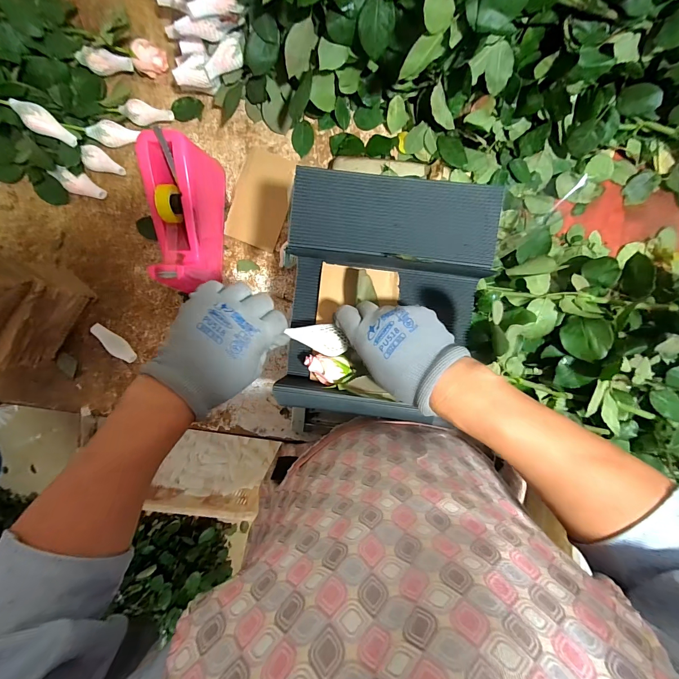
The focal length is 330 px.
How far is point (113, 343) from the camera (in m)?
0.505
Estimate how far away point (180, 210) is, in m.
0.421
